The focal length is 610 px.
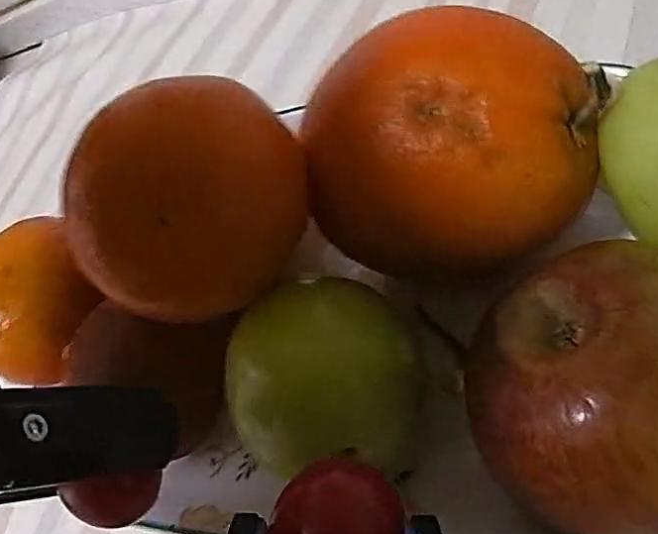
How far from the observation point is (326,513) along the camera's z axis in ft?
0.36

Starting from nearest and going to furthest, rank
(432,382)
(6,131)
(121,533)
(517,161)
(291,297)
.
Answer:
(517,161)
(291,297)
(432,382)
(121,533)
(6,131)

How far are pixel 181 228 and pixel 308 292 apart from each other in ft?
0.11

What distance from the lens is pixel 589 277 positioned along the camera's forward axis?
11.2cm

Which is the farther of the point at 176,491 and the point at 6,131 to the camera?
the point at 6,131

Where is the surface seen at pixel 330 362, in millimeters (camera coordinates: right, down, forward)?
(0, 22, 139)

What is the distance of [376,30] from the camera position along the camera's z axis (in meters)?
0.15

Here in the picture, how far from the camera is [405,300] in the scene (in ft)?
0.64

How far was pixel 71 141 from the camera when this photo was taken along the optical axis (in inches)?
14.61

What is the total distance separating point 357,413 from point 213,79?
0.09m

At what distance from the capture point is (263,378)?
5.64 inches

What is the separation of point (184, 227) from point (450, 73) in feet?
0.23

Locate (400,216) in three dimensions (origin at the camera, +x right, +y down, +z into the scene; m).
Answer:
(0.016, -0.012, 0.140)

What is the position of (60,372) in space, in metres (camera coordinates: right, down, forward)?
(-0.093, 0.034, 0.196)

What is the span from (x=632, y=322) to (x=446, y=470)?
0.251 ft

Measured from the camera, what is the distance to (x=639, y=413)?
9.6cm

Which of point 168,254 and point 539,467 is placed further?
point 168,254

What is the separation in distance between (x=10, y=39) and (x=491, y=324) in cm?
58.6

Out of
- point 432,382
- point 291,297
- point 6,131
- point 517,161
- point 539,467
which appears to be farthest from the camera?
point 6,131

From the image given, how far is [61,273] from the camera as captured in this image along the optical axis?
0.635ft

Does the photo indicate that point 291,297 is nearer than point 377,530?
No

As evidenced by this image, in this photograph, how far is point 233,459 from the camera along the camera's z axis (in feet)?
0.62

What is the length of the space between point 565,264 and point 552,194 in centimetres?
2.1
